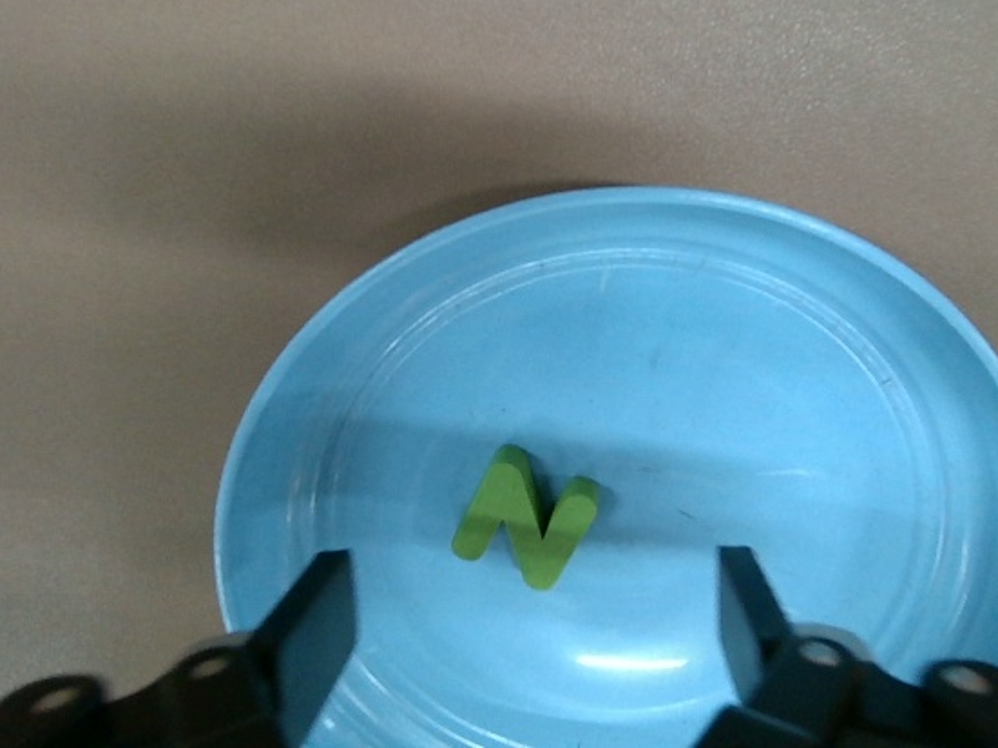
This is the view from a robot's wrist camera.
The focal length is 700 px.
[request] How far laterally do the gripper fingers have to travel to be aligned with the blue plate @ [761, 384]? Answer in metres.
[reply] right 0.055
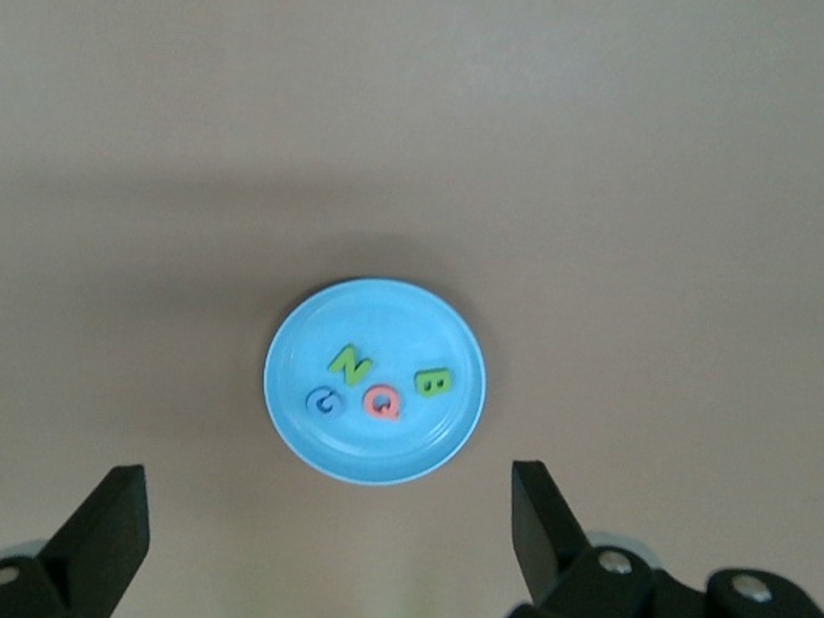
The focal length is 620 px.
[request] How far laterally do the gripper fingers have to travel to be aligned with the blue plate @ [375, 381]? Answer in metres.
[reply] right 0.019
